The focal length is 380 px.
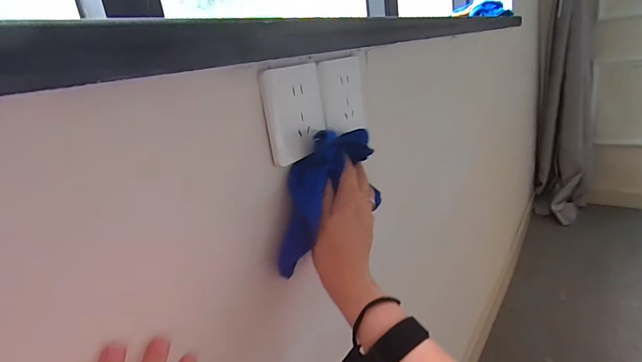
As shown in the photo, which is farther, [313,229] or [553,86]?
[553,86]

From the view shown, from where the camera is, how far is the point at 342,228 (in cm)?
33.9

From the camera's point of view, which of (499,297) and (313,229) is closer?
(313,229)

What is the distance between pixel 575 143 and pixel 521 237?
18.89 inches

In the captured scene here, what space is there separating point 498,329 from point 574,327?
19.7 centimetres

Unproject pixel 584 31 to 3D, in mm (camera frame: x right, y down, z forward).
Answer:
(1086, -616, 1580)

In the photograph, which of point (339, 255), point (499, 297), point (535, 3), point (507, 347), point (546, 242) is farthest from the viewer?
point (535, 3)

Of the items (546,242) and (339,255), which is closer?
(339,255)

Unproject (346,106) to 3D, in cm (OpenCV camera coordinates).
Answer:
(2.8, -8.4, 43.2)

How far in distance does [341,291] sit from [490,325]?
990 mm

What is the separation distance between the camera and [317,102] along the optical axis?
393 mm

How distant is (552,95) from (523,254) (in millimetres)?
726

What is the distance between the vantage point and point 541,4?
1.614m

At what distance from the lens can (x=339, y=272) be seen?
335mm

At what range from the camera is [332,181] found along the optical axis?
1.237ft

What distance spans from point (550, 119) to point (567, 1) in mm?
483

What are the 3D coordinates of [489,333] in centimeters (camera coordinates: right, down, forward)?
(49.3, 44.5, 112.1)

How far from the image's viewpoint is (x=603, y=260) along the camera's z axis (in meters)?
1.480

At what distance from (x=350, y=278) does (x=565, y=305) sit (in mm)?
1129

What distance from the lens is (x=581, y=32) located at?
158.1 centimetres

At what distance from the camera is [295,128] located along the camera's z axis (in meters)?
0.360

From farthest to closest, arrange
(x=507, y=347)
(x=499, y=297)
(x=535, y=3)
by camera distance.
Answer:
1. (x=535, y=3)
2. (x=499, y=297)
3. (x=507, y=347)

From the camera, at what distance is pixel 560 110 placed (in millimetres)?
1662
